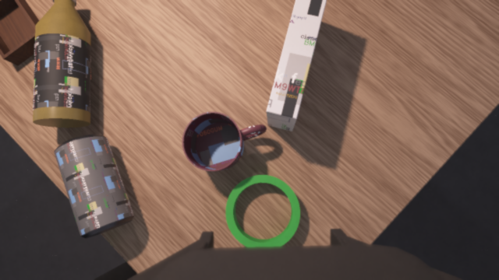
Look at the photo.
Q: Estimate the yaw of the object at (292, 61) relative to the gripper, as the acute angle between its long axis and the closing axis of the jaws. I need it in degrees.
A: 74
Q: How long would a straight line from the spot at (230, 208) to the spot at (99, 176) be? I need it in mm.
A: 169
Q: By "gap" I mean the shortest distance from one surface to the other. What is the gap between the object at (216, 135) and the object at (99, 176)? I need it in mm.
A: 100
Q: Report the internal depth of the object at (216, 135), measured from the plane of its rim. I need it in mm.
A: 54
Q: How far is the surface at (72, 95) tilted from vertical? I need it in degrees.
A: 38
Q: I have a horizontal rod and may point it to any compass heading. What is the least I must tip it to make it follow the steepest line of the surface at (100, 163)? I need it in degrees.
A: 54
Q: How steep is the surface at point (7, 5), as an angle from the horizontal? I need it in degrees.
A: 90
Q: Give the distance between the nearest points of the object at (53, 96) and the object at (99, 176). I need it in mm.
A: 25
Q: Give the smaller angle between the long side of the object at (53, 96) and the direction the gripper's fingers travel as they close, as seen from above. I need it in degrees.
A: 88
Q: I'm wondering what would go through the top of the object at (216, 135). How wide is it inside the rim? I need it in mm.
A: 70
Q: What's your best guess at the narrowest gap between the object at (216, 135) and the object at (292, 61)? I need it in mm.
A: 7
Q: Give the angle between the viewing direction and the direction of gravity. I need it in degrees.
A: 8
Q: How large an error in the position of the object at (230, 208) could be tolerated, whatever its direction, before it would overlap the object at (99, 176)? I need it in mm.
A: 121
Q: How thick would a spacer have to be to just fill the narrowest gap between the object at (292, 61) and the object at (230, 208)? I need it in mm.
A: 67
